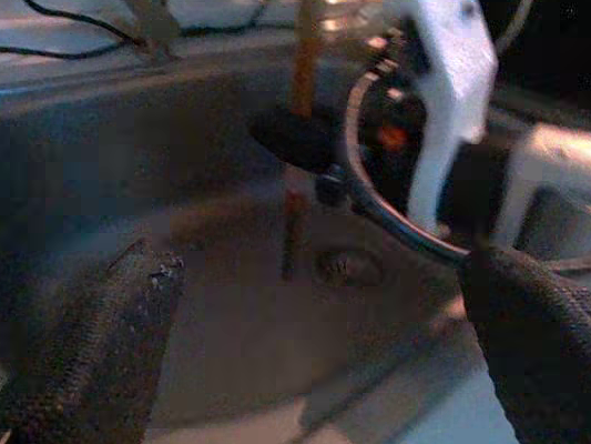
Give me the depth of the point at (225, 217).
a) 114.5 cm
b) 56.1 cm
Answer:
b
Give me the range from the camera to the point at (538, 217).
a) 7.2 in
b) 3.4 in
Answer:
a
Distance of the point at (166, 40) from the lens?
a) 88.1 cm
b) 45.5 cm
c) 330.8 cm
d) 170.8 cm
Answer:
b
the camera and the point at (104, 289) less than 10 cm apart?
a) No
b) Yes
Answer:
b
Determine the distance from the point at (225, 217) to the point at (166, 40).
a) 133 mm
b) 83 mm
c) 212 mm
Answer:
c
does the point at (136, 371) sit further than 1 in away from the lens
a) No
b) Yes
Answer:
b
